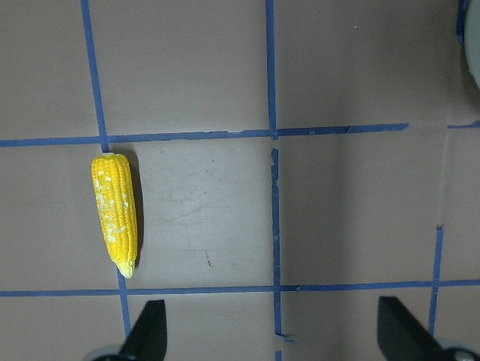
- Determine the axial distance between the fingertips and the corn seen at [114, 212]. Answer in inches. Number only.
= 11.7
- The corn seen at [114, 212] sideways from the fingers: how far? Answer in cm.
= left by 18.2
